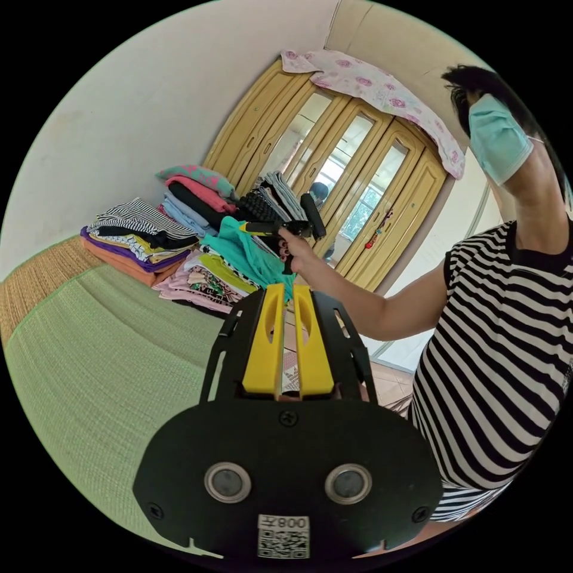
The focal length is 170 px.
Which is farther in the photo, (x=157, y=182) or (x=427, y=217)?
(x=427, y=217)

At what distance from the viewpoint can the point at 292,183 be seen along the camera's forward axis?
1364mm

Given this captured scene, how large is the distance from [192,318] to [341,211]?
1.498m

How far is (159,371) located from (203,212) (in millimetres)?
1035

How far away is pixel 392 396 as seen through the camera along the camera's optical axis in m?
1.876

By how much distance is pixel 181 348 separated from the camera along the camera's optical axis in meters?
0.499

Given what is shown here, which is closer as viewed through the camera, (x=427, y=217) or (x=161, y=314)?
(x=161, y=314)

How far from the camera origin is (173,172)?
0.858 m

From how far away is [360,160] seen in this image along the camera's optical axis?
1.219 meters

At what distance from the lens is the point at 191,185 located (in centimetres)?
92.1

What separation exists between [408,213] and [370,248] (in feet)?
1.916

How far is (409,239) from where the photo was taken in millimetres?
1508

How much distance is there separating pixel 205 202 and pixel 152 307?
2.728 ft

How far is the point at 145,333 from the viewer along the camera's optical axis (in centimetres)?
44.9

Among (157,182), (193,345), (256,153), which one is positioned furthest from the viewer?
(256,153)

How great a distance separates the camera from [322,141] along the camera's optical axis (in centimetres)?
116.6

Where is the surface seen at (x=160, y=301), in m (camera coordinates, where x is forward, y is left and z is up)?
(0.585, 0.543, -0.040)

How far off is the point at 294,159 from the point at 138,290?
5.146 ft

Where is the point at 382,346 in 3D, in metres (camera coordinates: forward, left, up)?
(2.019, -1.289, -0.751)

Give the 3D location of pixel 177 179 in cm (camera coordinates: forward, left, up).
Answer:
(88.2, 80.0, 80.5)

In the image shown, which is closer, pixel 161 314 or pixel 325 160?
pixel 161 314

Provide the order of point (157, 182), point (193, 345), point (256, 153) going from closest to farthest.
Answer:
point (193, 345) → point (157, 182) → point (256, 153)

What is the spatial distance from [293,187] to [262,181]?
42.0 cm
